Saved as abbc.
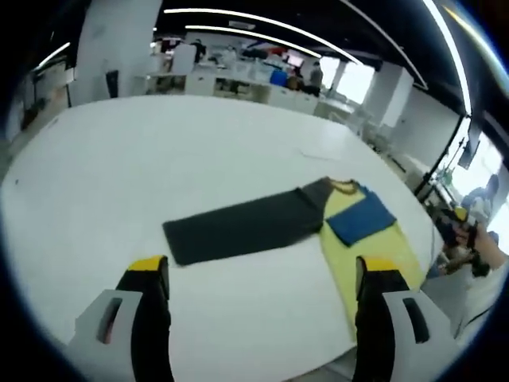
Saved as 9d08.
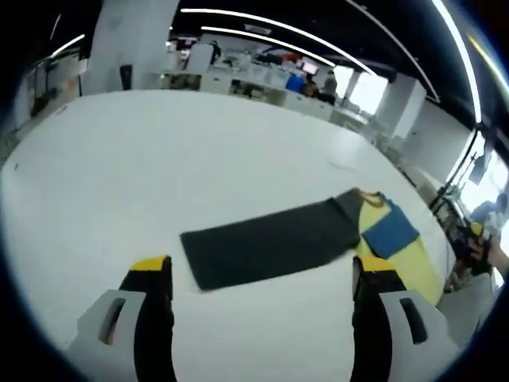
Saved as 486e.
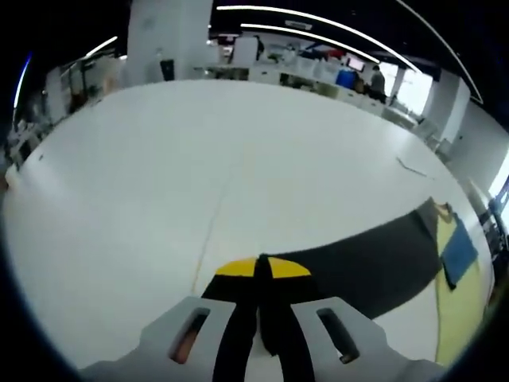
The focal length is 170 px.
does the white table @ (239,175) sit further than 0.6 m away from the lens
nope
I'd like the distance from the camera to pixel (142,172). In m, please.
0.210
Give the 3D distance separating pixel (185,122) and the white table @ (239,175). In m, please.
0.222
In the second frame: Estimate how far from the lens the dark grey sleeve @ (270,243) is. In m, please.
0.244
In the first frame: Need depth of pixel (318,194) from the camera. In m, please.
0.432
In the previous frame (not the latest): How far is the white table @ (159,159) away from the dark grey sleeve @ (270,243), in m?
0.286
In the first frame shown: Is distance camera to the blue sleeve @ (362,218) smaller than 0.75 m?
yep
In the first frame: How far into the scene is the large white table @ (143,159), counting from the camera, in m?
0.363
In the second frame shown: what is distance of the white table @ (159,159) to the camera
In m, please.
0.317
